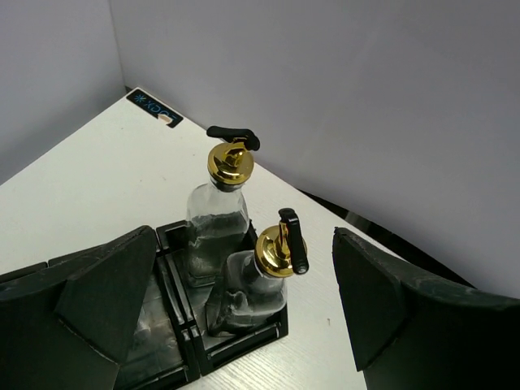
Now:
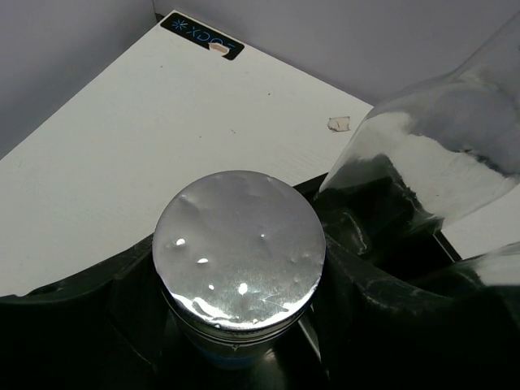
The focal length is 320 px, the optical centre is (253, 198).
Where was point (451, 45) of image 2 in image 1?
[305, 139]
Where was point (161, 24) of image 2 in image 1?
[126, 97]
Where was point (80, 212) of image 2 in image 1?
[52, 224]
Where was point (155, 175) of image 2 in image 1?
[106, 203]
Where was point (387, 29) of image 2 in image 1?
[269, 124]
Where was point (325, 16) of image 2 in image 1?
[232, 110]
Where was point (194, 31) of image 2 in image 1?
[149, 104]
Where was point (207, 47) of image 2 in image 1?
[156, 117]
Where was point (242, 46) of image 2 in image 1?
[181, 118]
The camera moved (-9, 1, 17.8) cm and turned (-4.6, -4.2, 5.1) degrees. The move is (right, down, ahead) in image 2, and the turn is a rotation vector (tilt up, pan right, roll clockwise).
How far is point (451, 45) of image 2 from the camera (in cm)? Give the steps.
Match in image 1: (305, 139)
Lens distortion: small
Without the rotation = (305, 139) rotated by (4.6, 4.2, -5.1) degrees = (324, 105)
Parallax in x = 324 - 451 = -127 px
Pixels from centre = 324 - 253 = 71 px
Depth = (focal length × move right - pixels from centre × move ahead) / parallax = (320 × (-9) - 71 × 17.8) / (-127) = (-2880 - 1263.8) / (-127) = -4143.8 / (-127) = 32.6 cm
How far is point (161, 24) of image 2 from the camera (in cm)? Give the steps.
Match in image 1: (126, 97)
Lens distortion: small
Without the rotation = (126, 97) rotated by (4.6, 4.2, -5.1) degrees = (140, 82)
Parallax in y = 82 - 24 = 58 px
Pixels from centre = 82 - 198 = -116 px
Depth = (focal length × move down - pixels from centre × move ahead) / parallax = (320 × 1 - (-116) × 17.8) / 58 = (320 - (-2064.8)) / 58 = 2384.8 / 58 = 41.1 cm
